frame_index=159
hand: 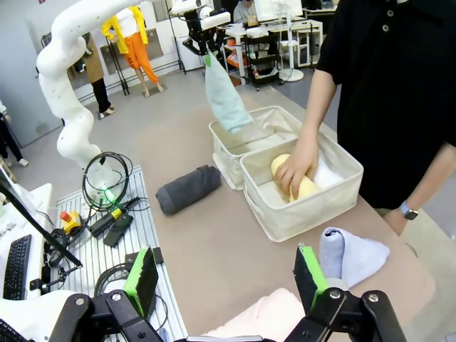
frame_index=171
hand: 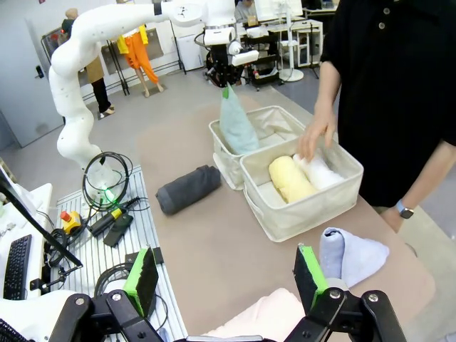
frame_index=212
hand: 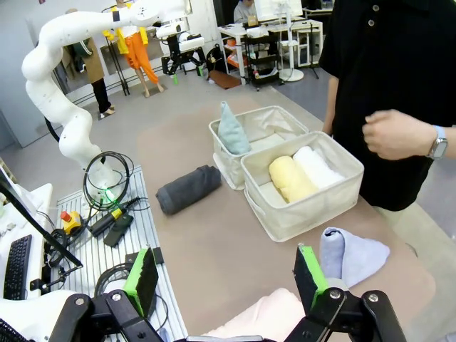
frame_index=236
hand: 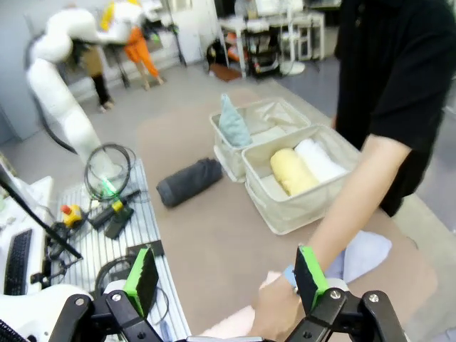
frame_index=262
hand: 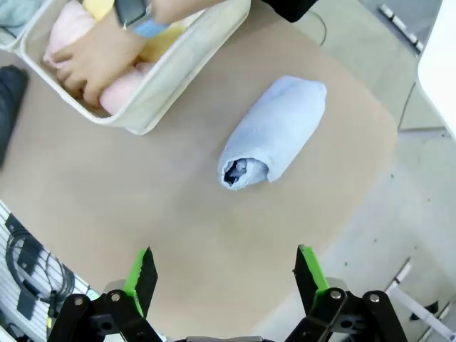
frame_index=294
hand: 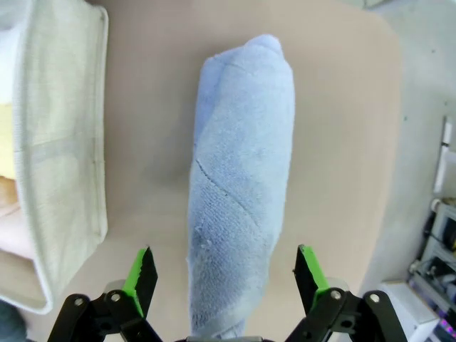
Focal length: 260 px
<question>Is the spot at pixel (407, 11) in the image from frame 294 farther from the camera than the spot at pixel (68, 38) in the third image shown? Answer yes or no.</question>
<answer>yes</answer>
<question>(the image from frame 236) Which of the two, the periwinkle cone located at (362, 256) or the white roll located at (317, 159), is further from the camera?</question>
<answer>the white roll</answer>
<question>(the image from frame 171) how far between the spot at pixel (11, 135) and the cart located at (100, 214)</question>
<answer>169.6in</answer>
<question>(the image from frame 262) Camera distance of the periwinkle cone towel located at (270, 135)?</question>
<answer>12.7in</answer>
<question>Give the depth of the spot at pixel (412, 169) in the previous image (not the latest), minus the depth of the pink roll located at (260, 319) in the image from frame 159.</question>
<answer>36.5in</answer>
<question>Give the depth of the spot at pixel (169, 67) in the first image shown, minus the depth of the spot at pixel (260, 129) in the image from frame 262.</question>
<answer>152.1in</answer>
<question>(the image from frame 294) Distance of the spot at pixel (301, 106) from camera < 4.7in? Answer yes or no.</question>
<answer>no</answer>
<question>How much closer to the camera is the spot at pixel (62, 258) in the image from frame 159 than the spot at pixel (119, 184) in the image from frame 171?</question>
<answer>8.8in</answer>
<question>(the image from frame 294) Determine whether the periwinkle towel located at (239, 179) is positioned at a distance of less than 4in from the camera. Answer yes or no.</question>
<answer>no</answer>
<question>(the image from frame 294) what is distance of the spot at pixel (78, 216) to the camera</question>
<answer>8.3in</answer>
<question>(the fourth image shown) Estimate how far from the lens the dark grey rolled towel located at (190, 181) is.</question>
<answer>29.9in</answer>
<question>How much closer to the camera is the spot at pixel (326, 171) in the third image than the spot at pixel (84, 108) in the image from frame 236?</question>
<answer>115.1in</answer>
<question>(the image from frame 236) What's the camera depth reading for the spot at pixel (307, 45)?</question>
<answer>134.7in</answer>
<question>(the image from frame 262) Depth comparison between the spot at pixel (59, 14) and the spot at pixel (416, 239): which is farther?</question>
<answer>the spot at pixel (416, 239)</answer>
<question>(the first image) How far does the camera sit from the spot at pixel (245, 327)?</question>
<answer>18.6in</answer>
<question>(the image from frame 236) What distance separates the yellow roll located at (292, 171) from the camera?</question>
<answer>27.8in</answer>
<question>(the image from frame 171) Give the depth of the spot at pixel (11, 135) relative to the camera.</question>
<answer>136.7in</answer>
